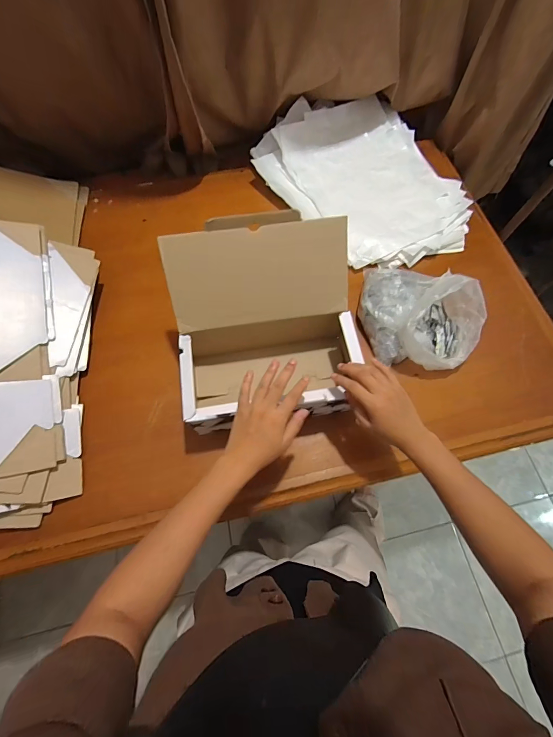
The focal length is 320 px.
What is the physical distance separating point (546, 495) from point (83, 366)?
1.497 meters

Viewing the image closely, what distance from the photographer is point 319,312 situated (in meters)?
0.542

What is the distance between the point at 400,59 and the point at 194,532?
985 mm

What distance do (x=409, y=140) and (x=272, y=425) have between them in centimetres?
80.7

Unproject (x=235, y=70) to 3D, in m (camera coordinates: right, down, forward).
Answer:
(-0.083, -0.604, 0.653)

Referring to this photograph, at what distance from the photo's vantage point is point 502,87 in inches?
26.01

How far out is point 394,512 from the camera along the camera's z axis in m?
1.131

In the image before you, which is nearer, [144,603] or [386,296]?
[144,603]

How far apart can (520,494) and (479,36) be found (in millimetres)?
1361

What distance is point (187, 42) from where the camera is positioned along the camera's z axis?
0.593 m

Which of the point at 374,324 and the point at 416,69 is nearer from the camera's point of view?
the point at 374,324

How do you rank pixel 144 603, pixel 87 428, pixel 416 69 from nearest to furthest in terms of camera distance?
1. pixel 144 603
2. pixel 87 428
3. pixel 416 69

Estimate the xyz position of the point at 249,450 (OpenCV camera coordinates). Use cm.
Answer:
(-3.4, 10.2, 40.2)

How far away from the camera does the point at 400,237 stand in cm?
67.8

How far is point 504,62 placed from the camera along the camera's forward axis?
2.092 ft

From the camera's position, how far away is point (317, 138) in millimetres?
763

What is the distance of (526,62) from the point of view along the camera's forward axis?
62.0 cm

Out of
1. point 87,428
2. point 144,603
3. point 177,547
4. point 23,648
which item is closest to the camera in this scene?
point 144,603

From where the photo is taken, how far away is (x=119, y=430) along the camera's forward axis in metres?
0.558

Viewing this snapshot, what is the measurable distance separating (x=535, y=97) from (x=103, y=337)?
1045mm

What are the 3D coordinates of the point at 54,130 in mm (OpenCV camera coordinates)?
(-509, -548, 742)

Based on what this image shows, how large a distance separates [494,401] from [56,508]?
0.803 meters

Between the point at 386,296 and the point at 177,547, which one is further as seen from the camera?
the point at 386,296
